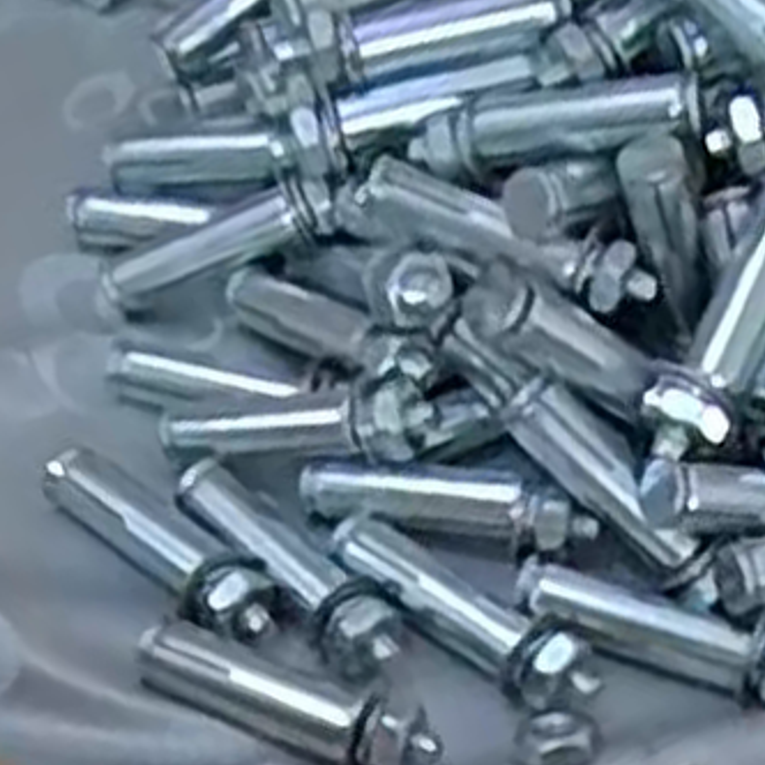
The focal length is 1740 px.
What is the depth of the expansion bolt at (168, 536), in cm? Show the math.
Opposite edges: (47, 463), (268, 632)
Real size ~ 5.0 cm
Size in the image = sqrt((268 - 47)**2 + (632 - 463)**2) = 278 px
Depth = focal length * real size / size in the image = 1740 * 5.0 / 278 = 31.3 cm
